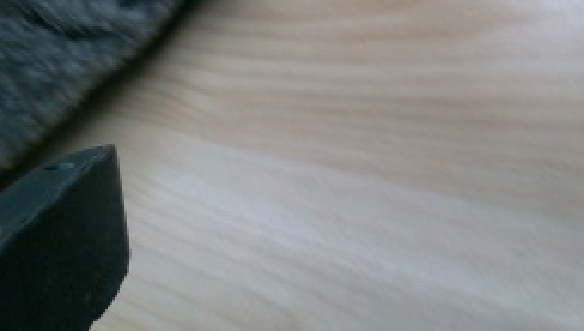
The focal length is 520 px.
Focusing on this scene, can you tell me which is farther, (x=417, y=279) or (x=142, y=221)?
(x=142, y=221)

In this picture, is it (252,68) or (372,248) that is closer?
(372,248)

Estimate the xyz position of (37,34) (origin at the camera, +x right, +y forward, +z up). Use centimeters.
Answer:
(-8.7, 18.2, 4.5)

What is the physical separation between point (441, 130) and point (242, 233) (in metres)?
0.07

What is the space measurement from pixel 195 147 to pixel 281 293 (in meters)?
0.06

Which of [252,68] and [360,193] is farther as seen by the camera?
[252,68]

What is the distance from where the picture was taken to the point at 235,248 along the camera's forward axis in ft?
0.51

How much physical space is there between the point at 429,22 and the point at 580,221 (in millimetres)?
89

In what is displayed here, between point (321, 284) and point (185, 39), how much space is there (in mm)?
117

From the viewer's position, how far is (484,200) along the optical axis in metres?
0.15

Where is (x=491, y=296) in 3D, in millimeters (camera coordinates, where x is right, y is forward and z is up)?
(52, 132, -34)

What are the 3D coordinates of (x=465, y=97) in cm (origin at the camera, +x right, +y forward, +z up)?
(5.7, 16.6, 2.2)

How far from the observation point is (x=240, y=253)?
0.15 m

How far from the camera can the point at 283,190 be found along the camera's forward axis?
0.534 ft

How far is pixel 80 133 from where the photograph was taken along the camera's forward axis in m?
0.20

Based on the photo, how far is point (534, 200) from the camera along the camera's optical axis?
0.14 metres

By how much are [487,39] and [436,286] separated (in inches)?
3.60

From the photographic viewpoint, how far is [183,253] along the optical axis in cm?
15.9

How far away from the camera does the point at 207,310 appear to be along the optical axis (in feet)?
0.49

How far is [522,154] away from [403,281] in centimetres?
5.3

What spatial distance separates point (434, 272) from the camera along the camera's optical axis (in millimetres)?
139
